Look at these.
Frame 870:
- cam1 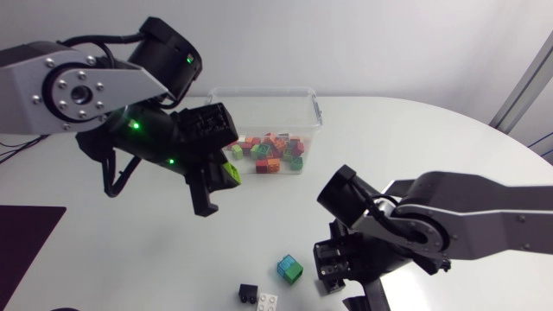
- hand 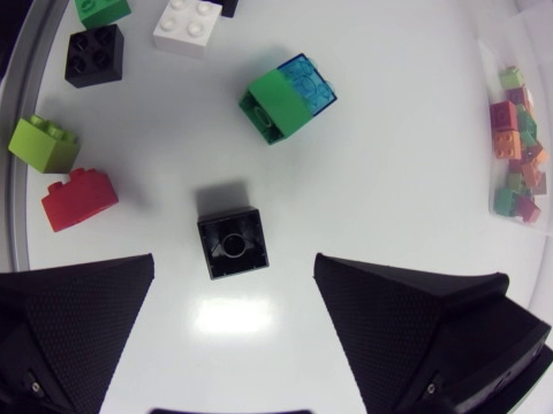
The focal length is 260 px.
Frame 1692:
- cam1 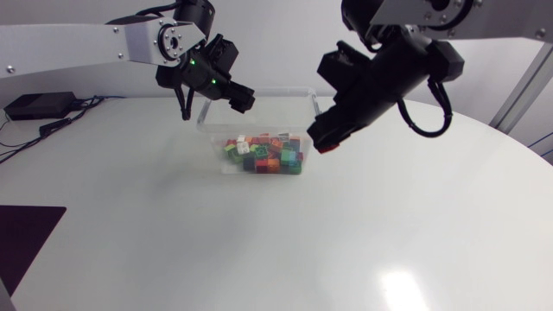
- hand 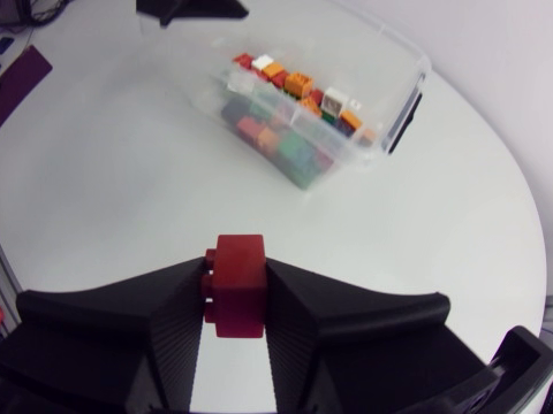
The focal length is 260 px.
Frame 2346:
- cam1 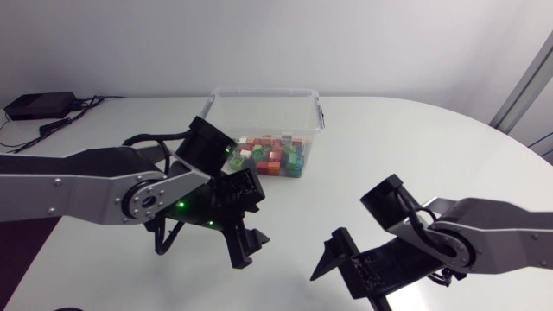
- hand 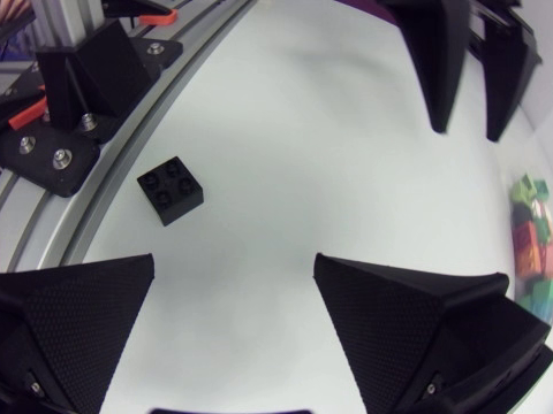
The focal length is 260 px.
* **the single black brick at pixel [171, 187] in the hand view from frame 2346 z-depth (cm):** 15
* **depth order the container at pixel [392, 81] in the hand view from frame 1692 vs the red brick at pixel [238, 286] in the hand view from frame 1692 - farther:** container
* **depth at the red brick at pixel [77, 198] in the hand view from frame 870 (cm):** 10
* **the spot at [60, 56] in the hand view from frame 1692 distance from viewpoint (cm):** 38
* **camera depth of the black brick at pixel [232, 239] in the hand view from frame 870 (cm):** 14
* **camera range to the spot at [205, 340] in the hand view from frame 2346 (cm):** 14
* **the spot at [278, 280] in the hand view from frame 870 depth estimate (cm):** 17
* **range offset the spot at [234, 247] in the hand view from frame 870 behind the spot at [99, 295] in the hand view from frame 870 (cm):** 8
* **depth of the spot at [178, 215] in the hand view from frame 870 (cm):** 14
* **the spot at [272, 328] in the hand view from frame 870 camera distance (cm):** 17
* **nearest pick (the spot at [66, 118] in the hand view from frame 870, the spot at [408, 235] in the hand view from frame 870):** spot at [66, 118] in the hand view from frame 870
